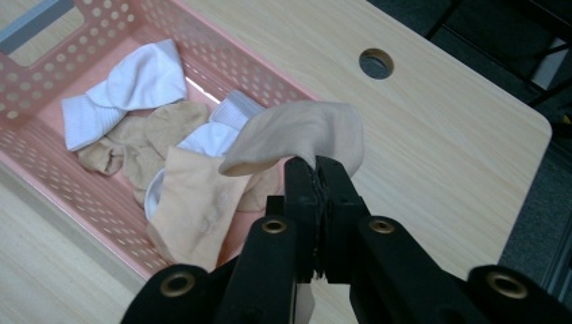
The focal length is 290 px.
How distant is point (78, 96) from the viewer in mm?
329

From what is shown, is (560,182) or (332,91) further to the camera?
(560,182)

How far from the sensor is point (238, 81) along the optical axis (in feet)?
1.122

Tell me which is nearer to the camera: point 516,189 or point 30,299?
point 30,299

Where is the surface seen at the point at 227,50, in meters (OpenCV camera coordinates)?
(-0.060, -0.115, 0.302)

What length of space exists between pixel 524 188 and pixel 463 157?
0.085 metres

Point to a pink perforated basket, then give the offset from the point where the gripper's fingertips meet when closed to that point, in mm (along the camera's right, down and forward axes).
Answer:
(41, 178), offset (-209, 8, 126)

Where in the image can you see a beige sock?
(304, 135)

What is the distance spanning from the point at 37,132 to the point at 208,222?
223 millimetres

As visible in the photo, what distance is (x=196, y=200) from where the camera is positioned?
279 mm

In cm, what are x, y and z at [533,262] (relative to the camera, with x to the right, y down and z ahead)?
(83.8, 34.1, 98.4)

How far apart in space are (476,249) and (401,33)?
0.302 meters

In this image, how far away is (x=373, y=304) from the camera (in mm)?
65

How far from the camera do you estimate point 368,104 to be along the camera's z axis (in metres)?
0.379

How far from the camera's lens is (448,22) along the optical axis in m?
1.253

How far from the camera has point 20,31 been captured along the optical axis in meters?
0.270

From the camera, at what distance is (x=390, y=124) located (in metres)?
0.374

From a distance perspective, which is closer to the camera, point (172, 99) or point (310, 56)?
point (172, 99)

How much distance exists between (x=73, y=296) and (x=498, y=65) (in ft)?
5.054
